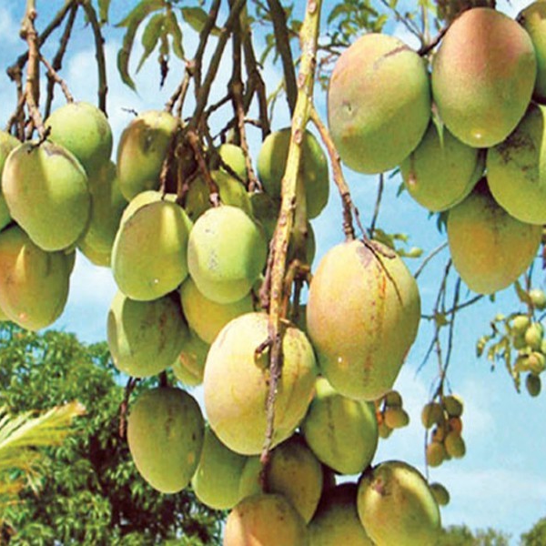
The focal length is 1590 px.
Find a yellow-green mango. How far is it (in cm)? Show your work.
Position in the image: (362, 317)
Endpoints: (360, 399), (364, 242)
Size in the image = √((364 - 360)² + (399 - 242)²) = 157 px
Real size ≈ 11.3 cm
Distance from the camera = focal length × real size / size in the image = 1590 × 11.3 / 157 = 114.4 cm
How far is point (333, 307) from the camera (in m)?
1.144
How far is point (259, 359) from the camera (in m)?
1.123
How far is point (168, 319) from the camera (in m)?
1.265
